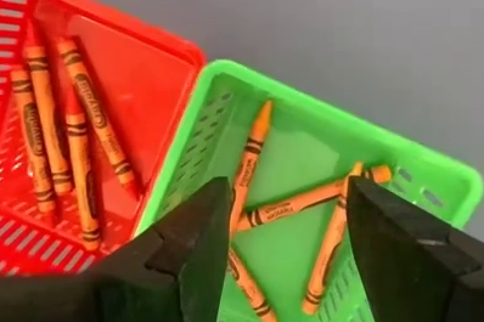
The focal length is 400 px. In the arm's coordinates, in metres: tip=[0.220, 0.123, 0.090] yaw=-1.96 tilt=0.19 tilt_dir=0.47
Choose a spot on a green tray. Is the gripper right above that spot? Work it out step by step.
Green tray: at (311, 147)
Spot straight below the gripper: (303, 121)
Error right in the picture ~ 0.005 m
Error up in the picture ~ -0.014 m
Picture right, in the arm's axes = (cos(yaw), sin(yaw)) = (cos(-1.96), sin(-1.96)) = (-0.379, -0.925)
Picture up, in the arm's axes = (-sin(yaw), cos(yaw)) = (0.925, -0.379)
Move = error right * picture right + error up * picture up = 0.005 * (-0.379, -0.925) + (-0.014) * (0.925, -0.379) = (-0.015, 0.001) m
Goal = tip + move = (0.220, 0.123) + (-0.015, 0.001) = (0.205, 0.124) m
Distance to move = sqrt((-0.015)**2 + 0.001**2) = 0.015 m
Lined up (within 0.02 m)? 0.015 < 0.02, so yes
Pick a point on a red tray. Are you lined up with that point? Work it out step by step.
Red tray: at (10, 118)
Spot straight below the gripper: (303, 121)
Error right in the picture ~ -0.157 m
Error up in the picture ~ -0.003 m
Picture right, in the arm's axes = (cos(yaw), sin(yaw)) = (cos(-1.96), sin(-1.96)) = (-0.379, -0.925)
Picture up, in the arm's axes = (-sin(yaw), cos(yaw)) = (0.925, -0.379)
Move = error right * picture right + error up * picture up = -0.157 * (-0.379, -0.925) + (-0.003) * (0.925, -0.379) = (0.057, 0.146) m
Goal = tip + move = (0.220, 0.123) + (0.057, 0.146) = (0.277, 0.269) m
Distance to move = sqrt(0.057**2 + 0.146**2) = 0.157 m
Lined up (within 0.02 m)? 0.157 >= 0.02, so no
